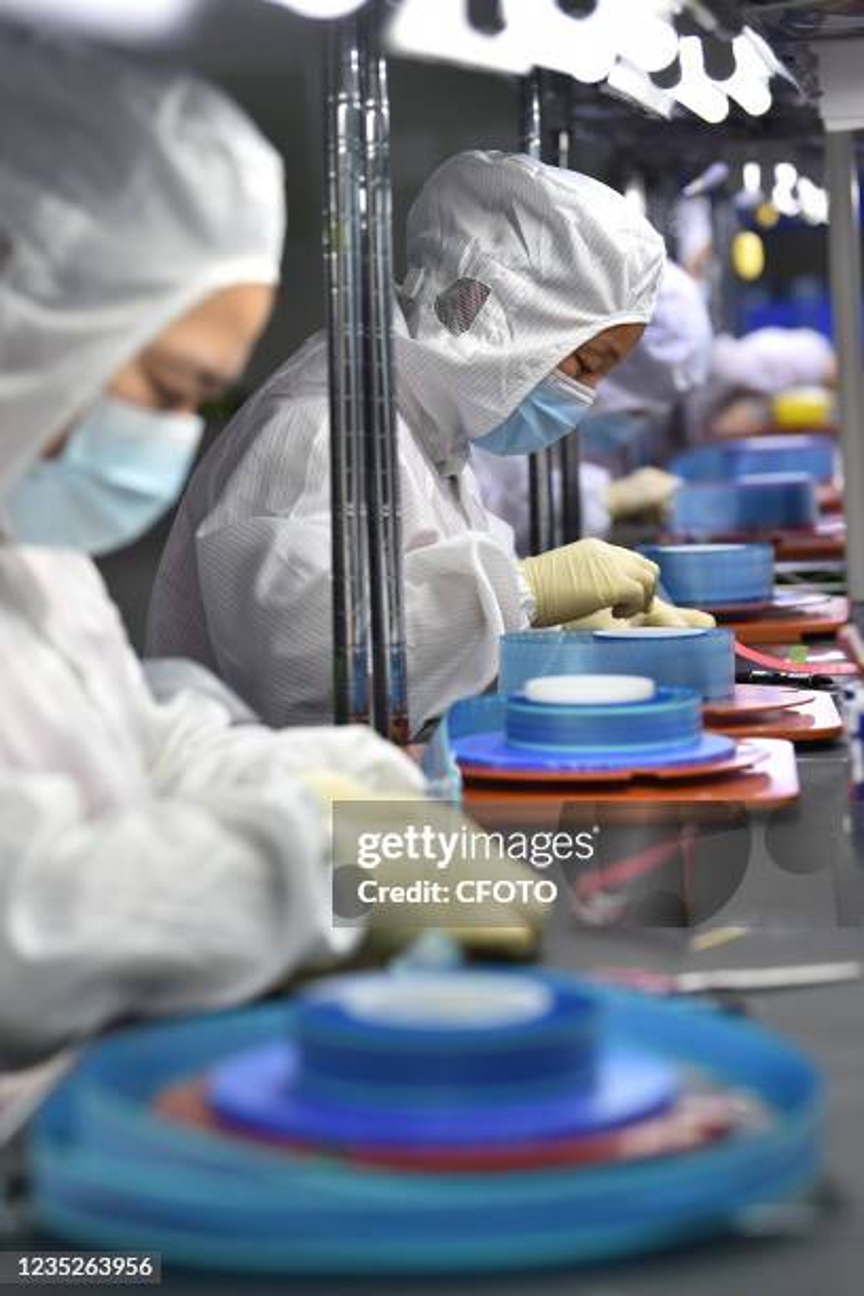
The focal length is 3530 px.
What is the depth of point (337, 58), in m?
2.851
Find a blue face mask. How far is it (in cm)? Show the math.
Position in the image: (541, 418)
Endpoints: (488, 450), (591, 388)
Size in the image = √((591 - 488)² + (450 - 388)²) = 120 px
Actual size ≈ 12.2 cm
Distance = focal length · actual size / size in the image = 3530 · 12.2 / 120 = 358.9 cm
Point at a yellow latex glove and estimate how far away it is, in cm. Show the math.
Position in the image: (399, 871)
Endpoints: (310, 774), (528, 954)
Size in the image = √((528 - 310)² + (954 - 774)²) = 283 px
Actual size ≈ 18.2 cm
Distance = focal length · actual size / size in the image = 3530 · 18.2 / 283 = 227.0 cm
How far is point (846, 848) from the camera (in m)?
2.889
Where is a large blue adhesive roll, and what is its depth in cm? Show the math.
Position in the image: (392, 1208)
Endpoints: (37, 1176), (818, 1144)
Size in the image = √((818 - 37)² + (1176 - 1144)²) = 782 px
Actual size ≈ 40.7 cm
Distance = focal length · actual size / size in the image = 3530 · 40.7 / 782 = 183.7 cm
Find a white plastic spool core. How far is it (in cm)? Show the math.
Position in the image: (445, 1000)
Endpoints: (327, 996), (551, 1000)
Size in the image = √((551 - 327)² + (1000 - 996)²) = 224 px
Actual size ≈ 12.2 cm
Distance = focal length · actual size / size in the image = 3530 · 12.2 / 224 = 192.3 cm
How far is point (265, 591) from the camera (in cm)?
316.8
